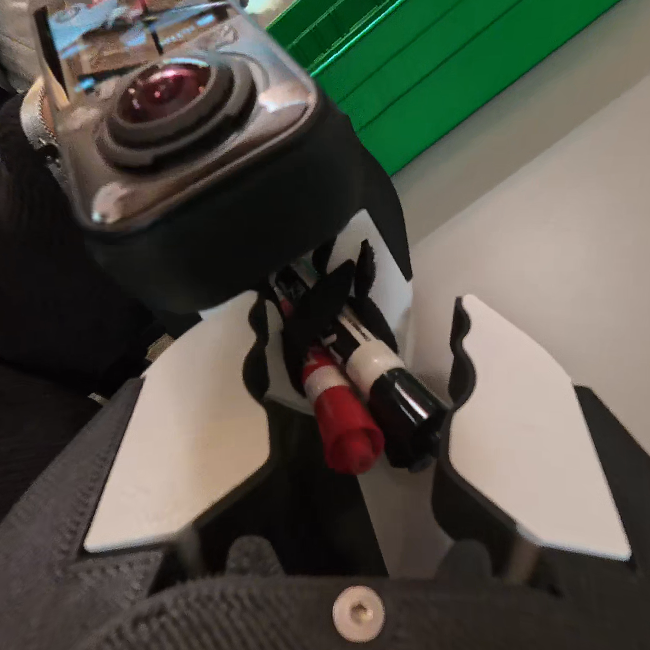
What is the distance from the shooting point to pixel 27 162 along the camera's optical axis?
0.761ft

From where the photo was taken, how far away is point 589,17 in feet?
0.950

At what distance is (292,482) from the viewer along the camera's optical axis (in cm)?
27.1

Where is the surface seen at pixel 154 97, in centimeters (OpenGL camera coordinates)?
(-2.5, 3.4, -6.6)

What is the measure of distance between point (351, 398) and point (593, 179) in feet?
0.659

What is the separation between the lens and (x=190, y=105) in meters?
0.063

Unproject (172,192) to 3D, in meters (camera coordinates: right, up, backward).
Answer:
(-0.020, 0.018, -0.060)

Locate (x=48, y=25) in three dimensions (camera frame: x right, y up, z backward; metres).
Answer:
(-0.062, 0.068, -0.102)

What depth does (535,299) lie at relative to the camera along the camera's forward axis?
20.9 centimetres

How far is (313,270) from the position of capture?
7.12 inches

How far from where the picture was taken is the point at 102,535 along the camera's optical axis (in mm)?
65

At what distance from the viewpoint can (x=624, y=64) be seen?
0.256 meters

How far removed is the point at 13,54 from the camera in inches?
32.10
